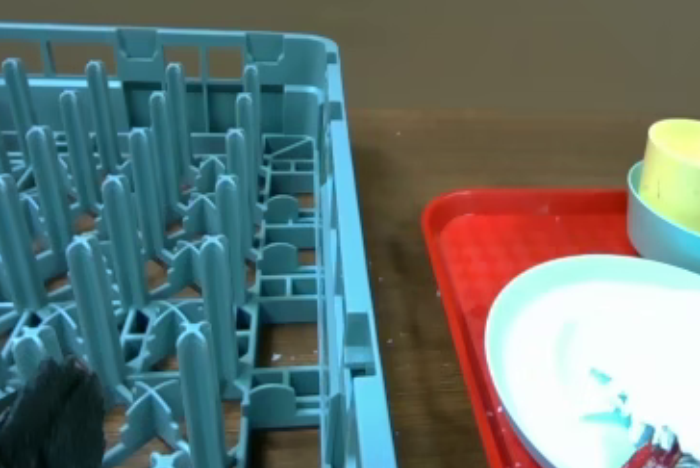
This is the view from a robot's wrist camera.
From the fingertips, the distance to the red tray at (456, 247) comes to 0.336 meters.
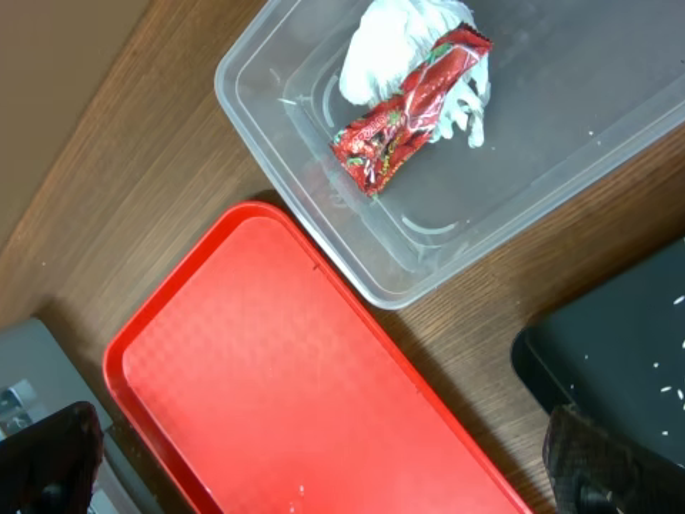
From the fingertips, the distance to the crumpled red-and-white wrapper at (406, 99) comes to 0.245 meters.
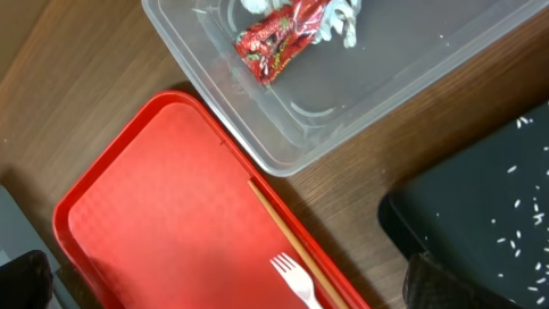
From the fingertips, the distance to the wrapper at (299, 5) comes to 0.242 meters.
